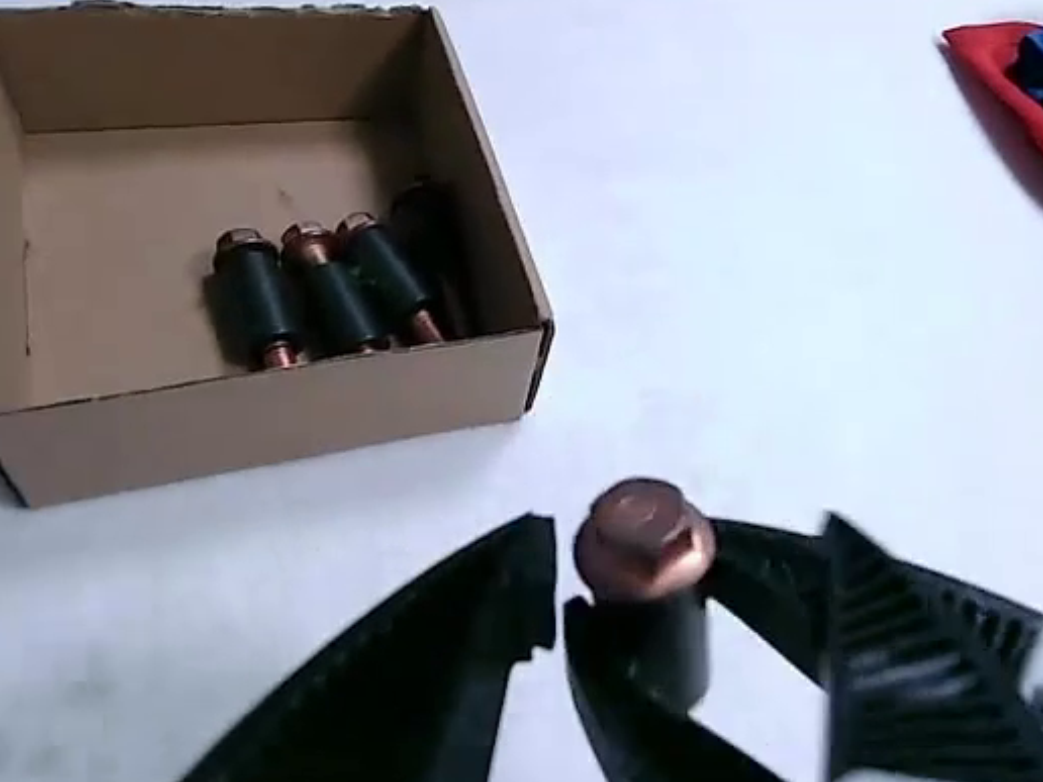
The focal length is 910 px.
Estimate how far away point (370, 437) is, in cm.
28.8
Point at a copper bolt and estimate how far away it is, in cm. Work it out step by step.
Position in the image: (647, 546)
Opposite edges: (595, 593), (686, 501)
Apparent span = sqrt((686 - 595)**2 + (593 - 501)**2) = 129 px
True span ~ 1.9 cm
Distance from the camera = focal length * true span / apparent span = 910 * 1.9 / 129 = 13.4 cm
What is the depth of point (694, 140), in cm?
41.5
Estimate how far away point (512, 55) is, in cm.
42.0
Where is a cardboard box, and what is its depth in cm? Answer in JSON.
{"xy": [126, 132], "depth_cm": 33.9}
